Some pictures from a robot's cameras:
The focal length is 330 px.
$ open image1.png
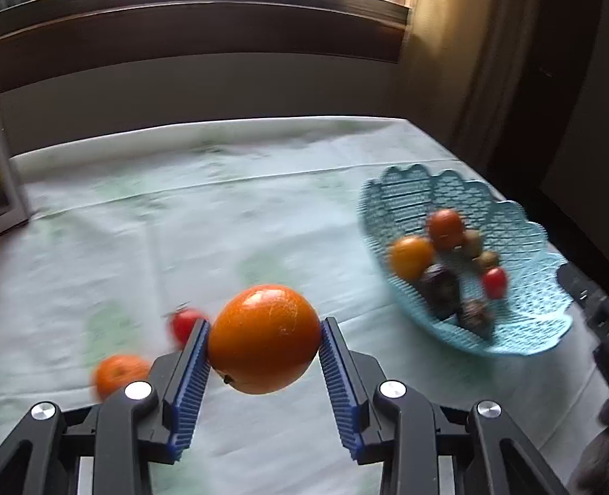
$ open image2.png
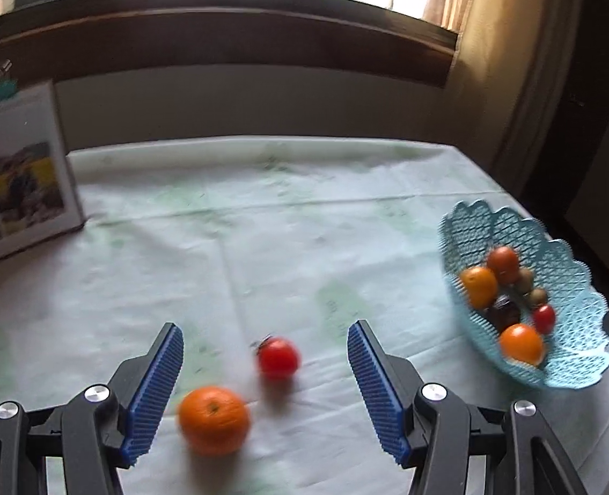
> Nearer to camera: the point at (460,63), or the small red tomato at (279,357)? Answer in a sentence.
From the camera's viewpoint, the closer of the point at (460,63) and the small red tomato at (279,357) is the small red tomato at (279,357).
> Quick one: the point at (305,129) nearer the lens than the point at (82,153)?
No.
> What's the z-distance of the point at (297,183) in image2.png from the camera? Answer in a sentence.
The photo places the point at (297,183) in image2.png at a depth of 0.369m.
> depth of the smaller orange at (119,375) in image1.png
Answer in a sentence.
From the lens, the smaller orange at (119,375) in image1.png is about 0.147m away.
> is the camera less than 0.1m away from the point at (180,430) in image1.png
Yes.
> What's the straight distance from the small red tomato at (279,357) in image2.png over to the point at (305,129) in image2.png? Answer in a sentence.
Between the small red tomato at (279,357) in image2.png and the point at (305,129) in image2.png, the distance is 0.634m.
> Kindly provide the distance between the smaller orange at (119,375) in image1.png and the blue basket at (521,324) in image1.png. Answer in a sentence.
The direct distance between the smaller orange at (119,375) in image1.png and the blue basket at (521,324) in image1.png works out to 0.306m.
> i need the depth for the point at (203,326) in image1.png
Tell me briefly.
The depth of the point at (203,326) in image1.png is 0.109m.
